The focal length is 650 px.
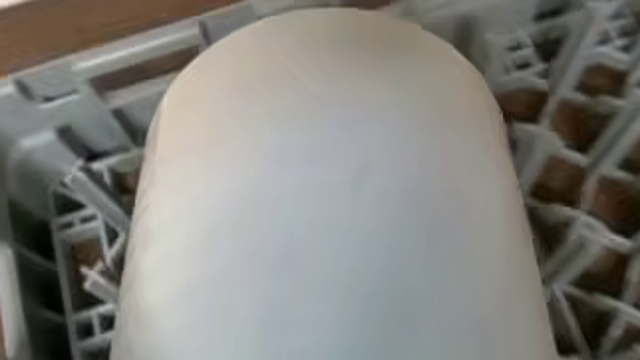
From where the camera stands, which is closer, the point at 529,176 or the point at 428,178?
the point at 428,178

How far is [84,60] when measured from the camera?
0.319m

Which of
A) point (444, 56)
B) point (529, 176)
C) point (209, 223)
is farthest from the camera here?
point (529, 176)

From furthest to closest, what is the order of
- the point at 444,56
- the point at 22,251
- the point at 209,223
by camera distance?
the point at 22,251
the point at 444,56
the point at 209,223

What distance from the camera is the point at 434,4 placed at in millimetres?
355

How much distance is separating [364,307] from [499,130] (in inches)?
1.86

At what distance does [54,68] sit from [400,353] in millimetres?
292

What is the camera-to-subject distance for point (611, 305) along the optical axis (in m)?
0.334

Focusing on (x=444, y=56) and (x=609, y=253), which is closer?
(x=444, y=56)

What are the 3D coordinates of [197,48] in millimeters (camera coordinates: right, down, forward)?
(-63, -68, 340)

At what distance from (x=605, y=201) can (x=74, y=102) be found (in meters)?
0.293

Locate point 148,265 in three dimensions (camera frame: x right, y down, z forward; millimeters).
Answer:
(-24, 12, 90)

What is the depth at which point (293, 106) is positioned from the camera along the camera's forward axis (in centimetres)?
9.3

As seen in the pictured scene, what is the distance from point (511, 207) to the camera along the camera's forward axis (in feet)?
0.323

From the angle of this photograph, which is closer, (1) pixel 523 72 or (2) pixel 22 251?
(2) pixel 22 251

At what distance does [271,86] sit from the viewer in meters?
0.096

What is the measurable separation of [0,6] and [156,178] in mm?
429

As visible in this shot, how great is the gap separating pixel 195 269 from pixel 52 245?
1.053 ft

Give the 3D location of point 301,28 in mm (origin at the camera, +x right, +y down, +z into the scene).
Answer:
(-3, -24, 103)

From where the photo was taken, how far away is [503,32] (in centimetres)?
39.3

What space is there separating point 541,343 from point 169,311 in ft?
0.166

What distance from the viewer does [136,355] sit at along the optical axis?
8.3 cm

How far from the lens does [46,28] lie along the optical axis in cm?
45.3
